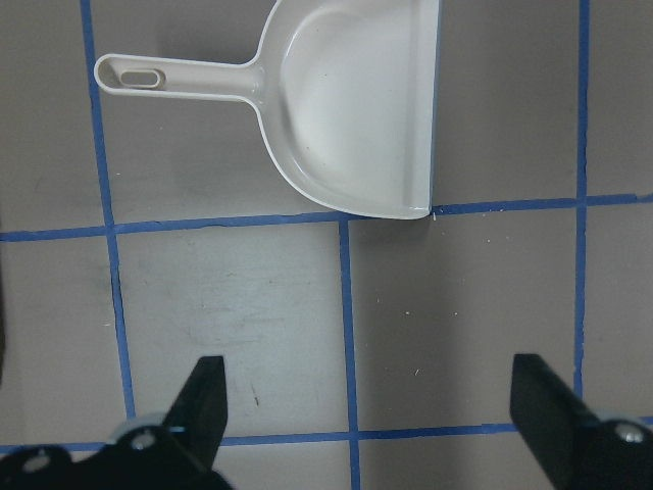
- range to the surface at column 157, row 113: 47.3 cm
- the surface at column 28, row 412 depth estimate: 51.9 cm
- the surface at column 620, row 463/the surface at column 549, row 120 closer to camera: The surface at column 620, row 463
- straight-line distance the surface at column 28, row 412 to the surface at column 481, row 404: 49.2 cm
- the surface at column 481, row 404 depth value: 51.0 cm
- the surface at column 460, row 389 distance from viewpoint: 50.8 cm
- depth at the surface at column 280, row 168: 41.9 cm
